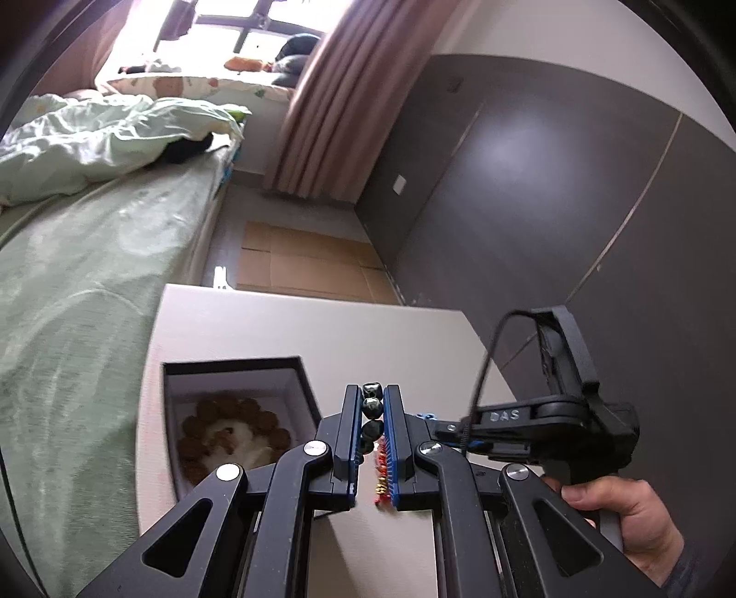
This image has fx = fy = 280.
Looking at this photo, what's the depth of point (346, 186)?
1.580 m

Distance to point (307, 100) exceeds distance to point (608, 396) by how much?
0.646 m

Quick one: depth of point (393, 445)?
0.081 m

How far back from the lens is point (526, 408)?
0.143 m

